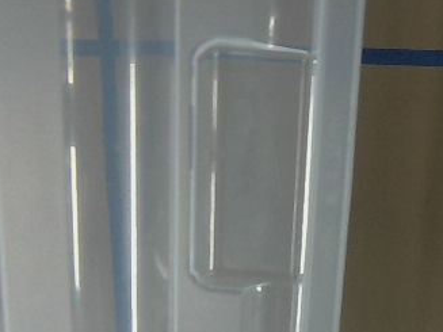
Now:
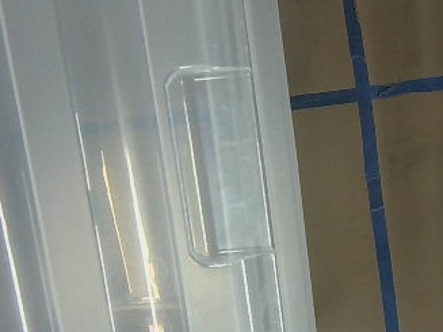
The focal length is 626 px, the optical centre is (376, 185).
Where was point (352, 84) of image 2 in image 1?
[92, 35]
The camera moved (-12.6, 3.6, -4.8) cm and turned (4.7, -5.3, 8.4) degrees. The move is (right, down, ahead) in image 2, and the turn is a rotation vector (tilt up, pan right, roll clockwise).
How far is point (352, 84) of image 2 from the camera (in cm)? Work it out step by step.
In image 1: (92, 35)
Lens distortion: small
Without the rotation = (92, 35) rotated by (-4.7, 5.3, -8.4) degrees = (148, 129)
Disparity in x = 148 - 352 = -204 px
Pixels from centre = 148 - 376 = -228 px
Depth = (focal length · move right - pixels from centre · move ahead) / disparity = (626 · (-12.6) - (-228) · (-4.8)) / (-204) = (-7887.6 - 1094.4) / (-204) = -8982 / (-204) = 44.0 cm
